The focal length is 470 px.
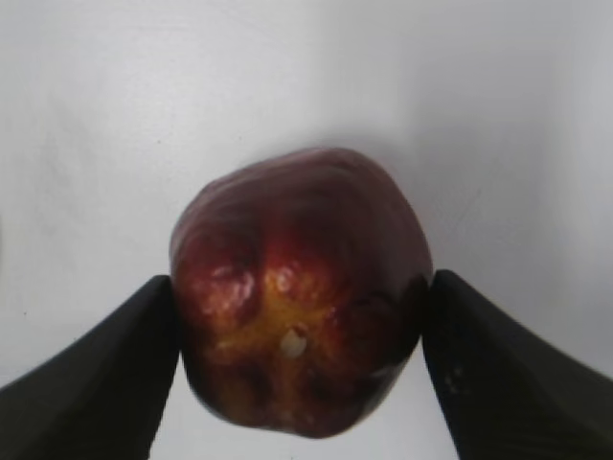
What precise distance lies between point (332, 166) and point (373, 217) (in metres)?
0.017

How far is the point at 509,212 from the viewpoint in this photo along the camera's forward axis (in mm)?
163

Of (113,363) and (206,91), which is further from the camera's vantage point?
(206,91)

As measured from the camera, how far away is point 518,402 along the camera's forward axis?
0.076 metres

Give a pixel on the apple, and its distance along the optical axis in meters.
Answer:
[299,231], 0.096 meters

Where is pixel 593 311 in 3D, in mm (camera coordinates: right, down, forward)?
(105, 37, 175)

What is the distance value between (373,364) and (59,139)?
121 mm

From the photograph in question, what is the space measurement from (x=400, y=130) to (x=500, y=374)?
9.0 cm

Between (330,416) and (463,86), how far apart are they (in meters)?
0.108

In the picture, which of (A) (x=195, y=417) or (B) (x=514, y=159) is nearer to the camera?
(B) (x=514, y=159)

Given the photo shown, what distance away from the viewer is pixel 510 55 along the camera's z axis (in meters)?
0.149

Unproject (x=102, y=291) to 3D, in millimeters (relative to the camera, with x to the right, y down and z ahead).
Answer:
(-73, 28, 167)

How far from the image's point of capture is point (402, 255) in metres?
0.111

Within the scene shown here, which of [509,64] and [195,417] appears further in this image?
[195,417]

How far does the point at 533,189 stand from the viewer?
0.529 feet

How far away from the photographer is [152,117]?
0.151m

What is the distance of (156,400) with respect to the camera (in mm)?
103

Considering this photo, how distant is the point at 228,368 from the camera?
0.317 feet
